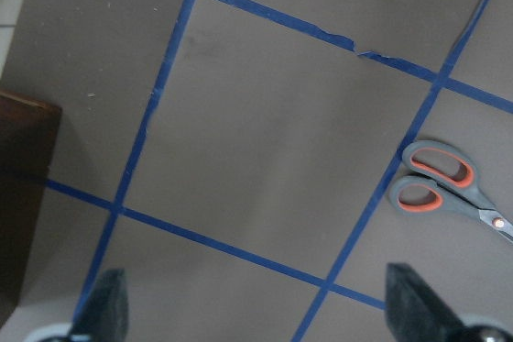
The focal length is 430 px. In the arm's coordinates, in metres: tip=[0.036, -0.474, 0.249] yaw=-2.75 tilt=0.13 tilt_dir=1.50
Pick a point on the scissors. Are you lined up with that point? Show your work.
Scissors: at (452, 193)
Going straight down, the gripper lands at: (251, 125)
Gap right in the image: about 0.195 m
Gap up in the image: about -0.071 m
Image right, in the arm's axes = (cos(yaw), sin(yaw)) = (cos(-2.75), sin(-2.75)) = (-0.924, -0.382)
Image up, in the arm's axes = (-sin(yaw), cos(yaw)) = (0.382, -0.924)
Move = gap right * image right + gap up * image up = 0.195 * (-0.924, -0.382) + (-0.071) * (0.382, -0.924) = (-0.207, -0.009) m
Target = tip + move = (0.036, -0.474) + (-0.207, -0.009) = (-0.171, -0.483) m
Length of the move = sqrt((-0.207)^2 + (-0.009)^2) = 0.207 m
Lined up (within 0.02 m)? 0.207 >= 0.02, so no
